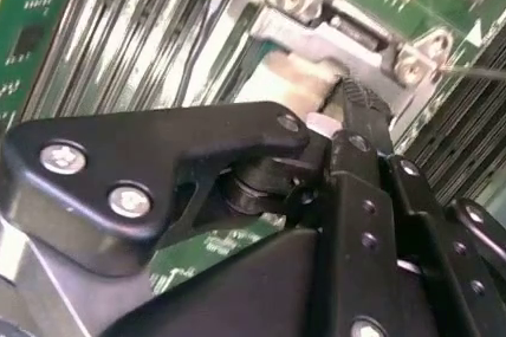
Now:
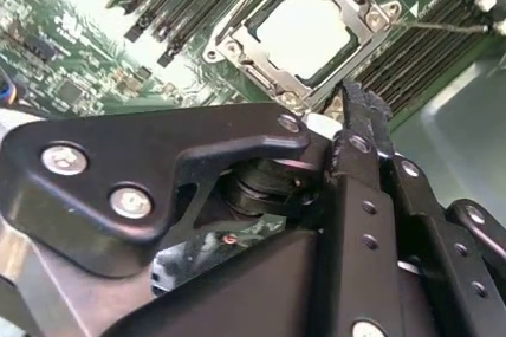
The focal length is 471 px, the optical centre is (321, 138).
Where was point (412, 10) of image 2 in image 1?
[470, 36]
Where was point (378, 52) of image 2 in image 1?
[427, 115]
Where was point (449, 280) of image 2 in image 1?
on the gripper
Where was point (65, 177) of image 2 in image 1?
on the gripper
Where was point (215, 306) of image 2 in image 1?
on the gripper
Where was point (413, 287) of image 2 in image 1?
on the gripper
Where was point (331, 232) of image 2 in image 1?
on the gripper
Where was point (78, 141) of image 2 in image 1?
on the gripper
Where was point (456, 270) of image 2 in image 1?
on the gripper
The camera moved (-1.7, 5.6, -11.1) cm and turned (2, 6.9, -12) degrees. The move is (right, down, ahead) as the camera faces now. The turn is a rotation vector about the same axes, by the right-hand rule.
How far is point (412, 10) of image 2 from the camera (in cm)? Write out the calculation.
Same point in image 1: (470, 36)
Lens distortion: small
Corrected for the turn = (470, 36) rotated by (-2, -6.9, 12) degrees = (425, 82)
Parallax in y = 82 − 10 = 72 px
Pixels from centre = 82 − 138 = -56 px
Depth = (focal length × move down − pixels from centre × move ahead) / parallax = (471 × 5.6 − (-56) × (-11.1)) / 72 = (2637.6 − 621.6) / 72 = 2016 / 72 = 28.0 cm
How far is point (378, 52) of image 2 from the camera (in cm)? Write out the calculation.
Same point in image 1: (427, 115)
Lens distortion: small
Corrected for the turn = (427, 115) rotated by (-2, -6.9, 12) degrees = (370, 148)
Parallax in y = 148 − 52 = 96 px
Pixels from centre = 148 − 138 = 10 px
Depth = (focal length × move down − pixels from centre × move ahead) / parallax = (471 × 5.6 − 10 × (-11.1)) / 96 = (2637.6 − (-111)) / 96 = 2748.6 / 96 = 28.6 cm
